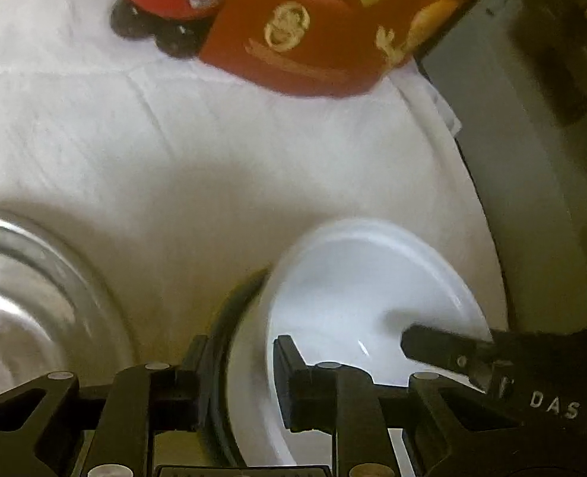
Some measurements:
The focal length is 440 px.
white bowl (x, y):
(364, 286)
